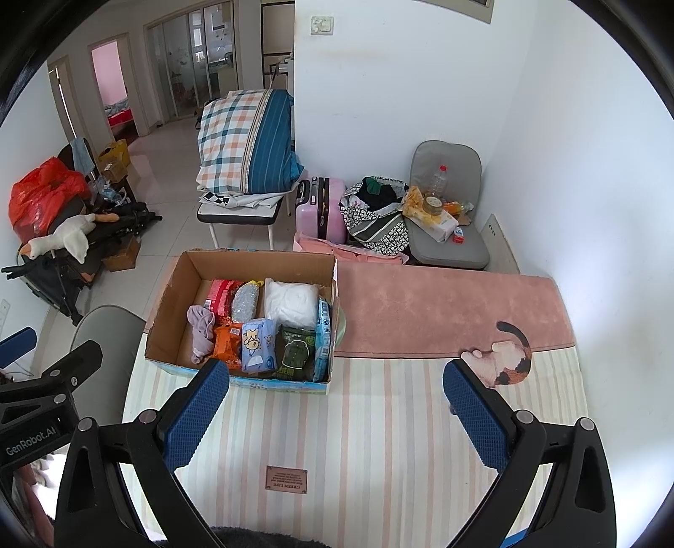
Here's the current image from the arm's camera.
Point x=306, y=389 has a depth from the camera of 41.1 centimeters.
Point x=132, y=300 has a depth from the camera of 132.1 centimeters.
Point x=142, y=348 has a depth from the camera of 47.7 centimeters.
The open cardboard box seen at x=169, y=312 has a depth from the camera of 45.0 centimeters.
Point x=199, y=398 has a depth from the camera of 8.1 centimeters.
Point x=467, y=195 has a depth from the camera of 115.1 centimeters.
